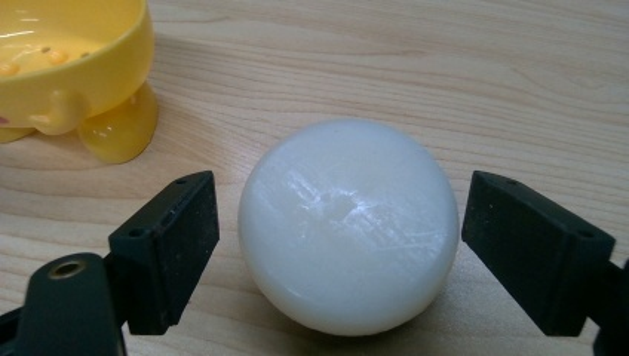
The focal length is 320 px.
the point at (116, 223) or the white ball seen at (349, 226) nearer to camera The white ball seen at (349, 226)
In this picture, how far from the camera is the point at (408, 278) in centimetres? About 8.2cm
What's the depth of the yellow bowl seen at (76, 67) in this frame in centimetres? About 9.6cm
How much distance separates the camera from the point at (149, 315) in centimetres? About 6.4cm
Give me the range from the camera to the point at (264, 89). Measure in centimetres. About 16.2cm
